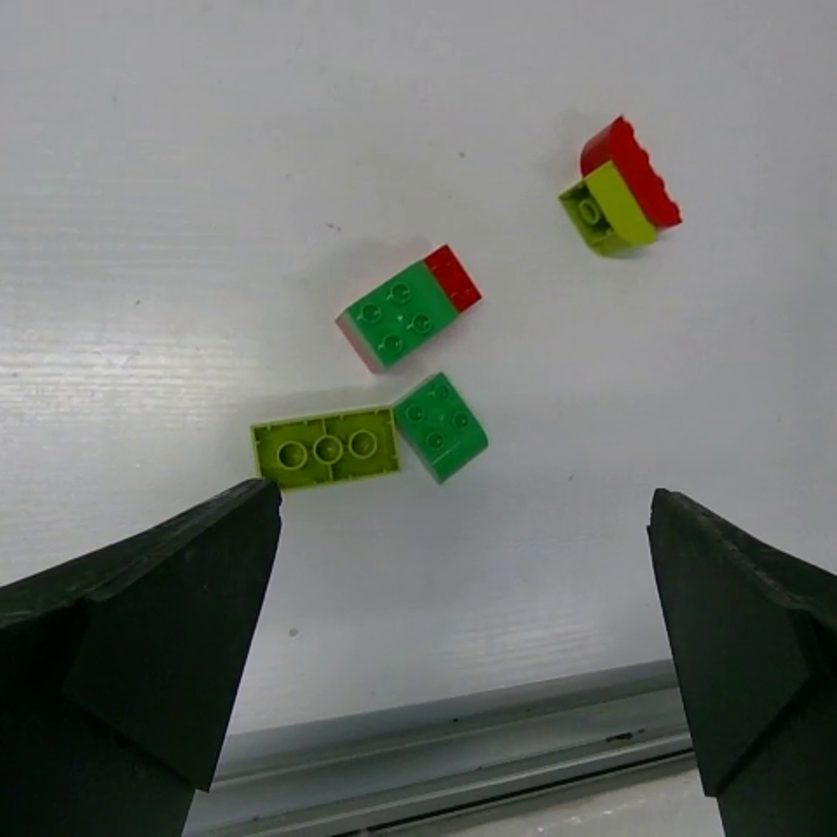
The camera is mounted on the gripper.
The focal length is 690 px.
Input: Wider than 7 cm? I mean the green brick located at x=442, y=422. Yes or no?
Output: no
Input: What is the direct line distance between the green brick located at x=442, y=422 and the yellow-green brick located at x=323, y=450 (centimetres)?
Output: ~5.7 cm
